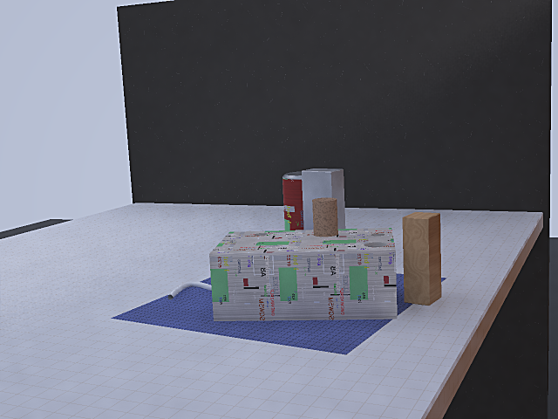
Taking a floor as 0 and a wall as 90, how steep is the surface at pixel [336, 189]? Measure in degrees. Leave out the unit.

90

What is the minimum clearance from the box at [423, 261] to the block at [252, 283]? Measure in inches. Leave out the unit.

0.4

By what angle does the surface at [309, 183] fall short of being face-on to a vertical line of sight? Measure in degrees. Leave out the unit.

90

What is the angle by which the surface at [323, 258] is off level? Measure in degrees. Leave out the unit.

90

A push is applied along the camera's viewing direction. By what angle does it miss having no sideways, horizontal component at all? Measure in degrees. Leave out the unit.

81

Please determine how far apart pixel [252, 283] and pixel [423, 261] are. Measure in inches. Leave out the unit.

7.7

